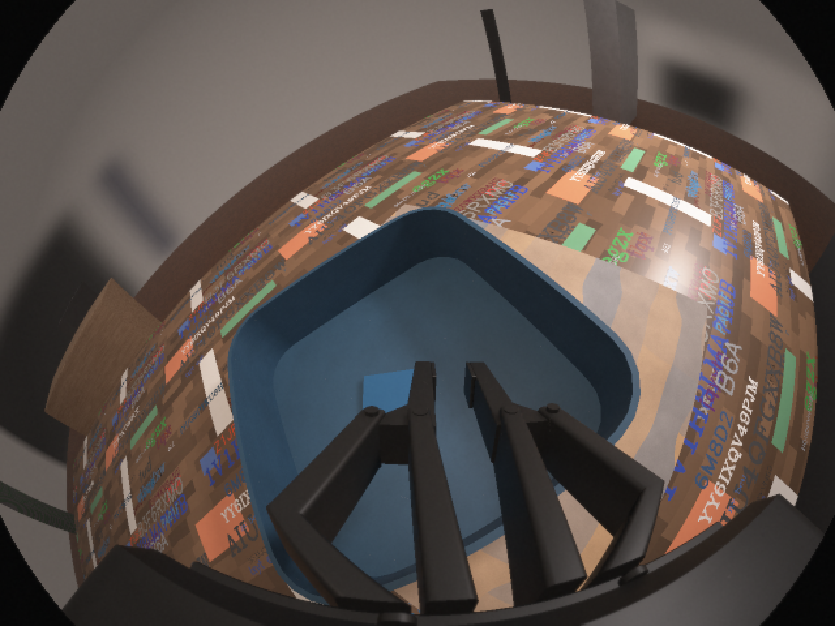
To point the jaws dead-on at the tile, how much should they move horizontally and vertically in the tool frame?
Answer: 1.5 inches to the left, 1.7 inches down
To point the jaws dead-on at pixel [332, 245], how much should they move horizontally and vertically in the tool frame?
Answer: 5.3 inches to the left, 3.0 inches up
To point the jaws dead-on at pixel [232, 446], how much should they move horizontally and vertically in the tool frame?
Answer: 8.0 inches to the left, 4.7 inches down
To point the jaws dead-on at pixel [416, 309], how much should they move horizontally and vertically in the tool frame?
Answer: 0.7 inches to the left, 0.4 inches up
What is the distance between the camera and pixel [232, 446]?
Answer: approximately 9.1 inches
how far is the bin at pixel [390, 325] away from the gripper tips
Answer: approximately 5.1 inches
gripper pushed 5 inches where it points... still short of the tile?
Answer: no
